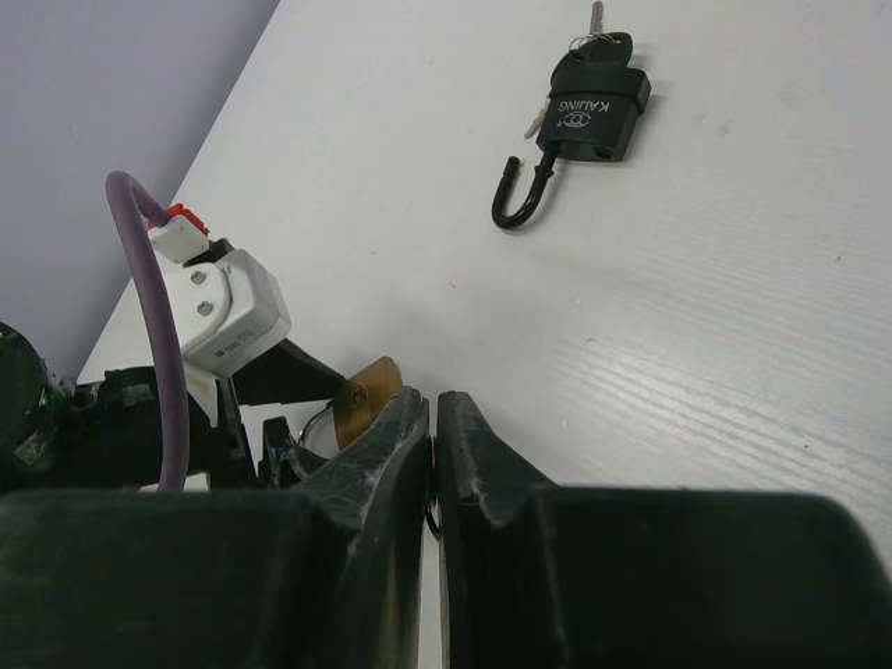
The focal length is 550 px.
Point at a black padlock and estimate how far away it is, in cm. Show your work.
Pixel: (600, 96)
Edges: (544, 121), (621, 159)
Span in the image = sqrt((621 - 544)^2 + (159 - 121)^2) = 86 px
Actual span: about 5.3 cm
Depth = focal length * actual span / span in the image = 550 * 5.3 / 86 = 33.9 cm
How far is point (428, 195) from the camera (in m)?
0.41
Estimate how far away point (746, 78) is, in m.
0.29
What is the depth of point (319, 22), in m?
0.62
